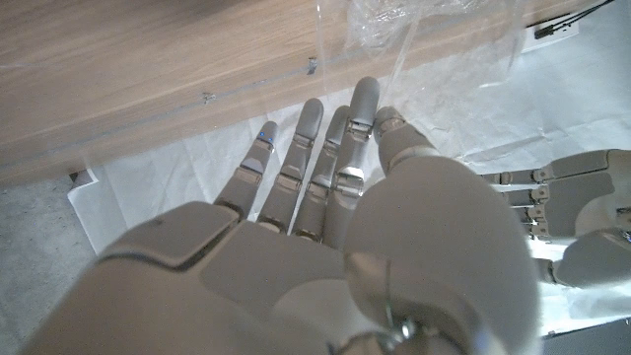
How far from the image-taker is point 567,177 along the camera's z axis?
0.23m

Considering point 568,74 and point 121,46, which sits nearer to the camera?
point 121,46

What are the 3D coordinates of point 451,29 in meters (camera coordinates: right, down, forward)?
(0.233, -0.257, 0.389)

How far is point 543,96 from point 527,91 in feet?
0.15

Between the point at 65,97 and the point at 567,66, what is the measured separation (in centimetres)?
100.8

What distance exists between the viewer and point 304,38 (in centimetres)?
24.8

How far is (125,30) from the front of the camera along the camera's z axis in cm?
15.8

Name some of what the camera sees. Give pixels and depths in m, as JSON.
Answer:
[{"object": "wrap", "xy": [414, 26], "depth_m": 0.325}]

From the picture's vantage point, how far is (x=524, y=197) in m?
0.27

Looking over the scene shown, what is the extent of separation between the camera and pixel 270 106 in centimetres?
54.6

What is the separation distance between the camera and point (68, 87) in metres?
0.21

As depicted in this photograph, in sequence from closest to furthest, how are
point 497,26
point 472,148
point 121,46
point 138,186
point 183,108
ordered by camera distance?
point 121,46 < point 183,108 < point 497,26 < point 472,148 < point 138,186

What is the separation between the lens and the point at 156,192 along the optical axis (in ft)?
2.13

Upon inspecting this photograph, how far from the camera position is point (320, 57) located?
0.32 metres

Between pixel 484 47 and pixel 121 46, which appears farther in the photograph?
pixel 484 47

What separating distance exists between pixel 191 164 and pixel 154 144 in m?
0.10

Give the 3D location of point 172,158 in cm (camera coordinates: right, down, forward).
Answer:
(-42.6, -7.2, 63.3)

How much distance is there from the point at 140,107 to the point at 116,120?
56 millimetres
